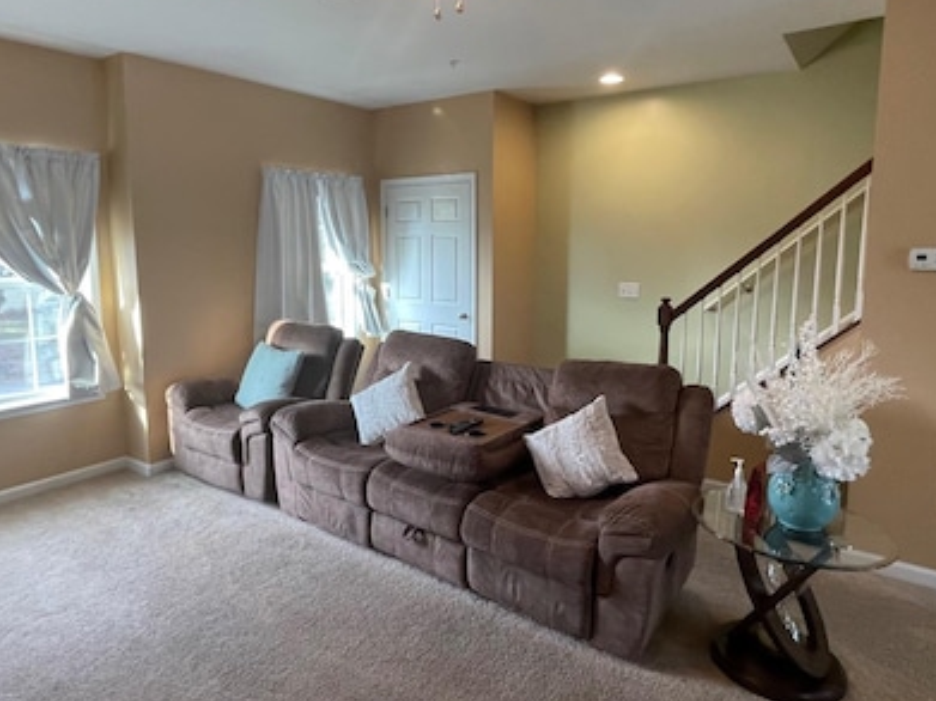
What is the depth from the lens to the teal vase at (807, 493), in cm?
206.2
